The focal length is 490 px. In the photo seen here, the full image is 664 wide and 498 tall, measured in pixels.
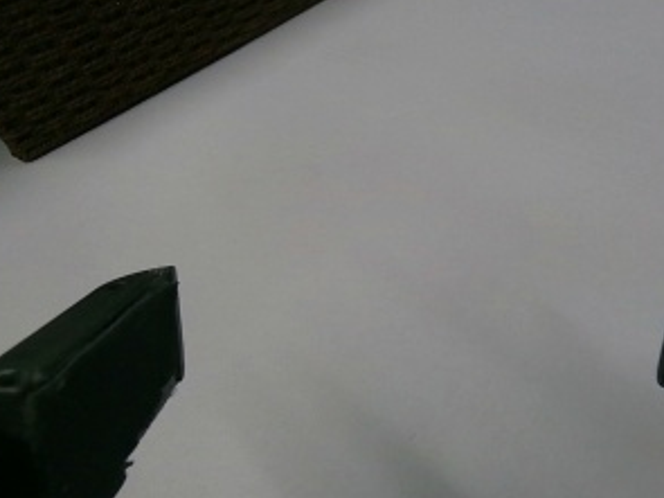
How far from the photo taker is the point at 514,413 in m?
0.17

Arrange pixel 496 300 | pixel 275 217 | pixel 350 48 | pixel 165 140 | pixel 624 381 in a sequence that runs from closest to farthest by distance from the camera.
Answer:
pixel 624 381 < pixel 496 300 < pixel 275 217 < pixel 165 140 < pixel 350 48

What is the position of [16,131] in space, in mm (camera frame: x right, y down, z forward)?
(-227, -85, 370)

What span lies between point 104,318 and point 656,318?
0.611 ft

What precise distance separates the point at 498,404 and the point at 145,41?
37.3cm

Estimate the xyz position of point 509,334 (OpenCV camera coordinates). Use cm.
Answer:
(7.0, 3.4, 18.7)

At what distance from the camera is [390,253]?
232 millimetres

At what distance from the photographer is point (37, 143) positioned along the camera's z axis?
38.1 centimetres

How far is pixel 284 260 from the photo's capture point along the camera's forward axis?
24.7 centimetres

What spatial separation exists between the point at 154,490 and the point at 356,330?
9.6cm

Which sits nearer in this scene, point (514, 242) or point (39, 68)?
point (514, 242)

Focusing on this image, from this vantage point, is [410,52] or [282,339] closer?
[282,339]

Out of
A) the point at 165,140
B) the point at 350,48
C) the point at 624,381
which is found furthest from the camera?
the point at 350,48

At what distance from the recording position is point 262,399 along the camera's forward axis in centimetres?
19.8

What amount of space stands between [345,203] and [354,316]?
7.4cm

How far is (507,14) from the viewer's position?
0.37 m

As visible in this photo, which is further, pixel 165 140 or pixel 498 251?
pixel 165 140

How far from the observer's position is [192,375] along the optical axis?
215 mm

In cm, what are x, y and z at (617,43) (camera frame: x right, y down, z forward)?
(18.7, -13.4, 30.3)

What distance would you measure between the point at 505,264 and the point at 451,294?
2.8 cm

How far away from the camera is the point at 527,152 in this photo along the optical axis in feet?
0.84

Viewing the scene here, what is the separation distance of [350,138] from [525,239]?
0.13m

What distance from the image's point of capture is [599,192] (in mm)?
223
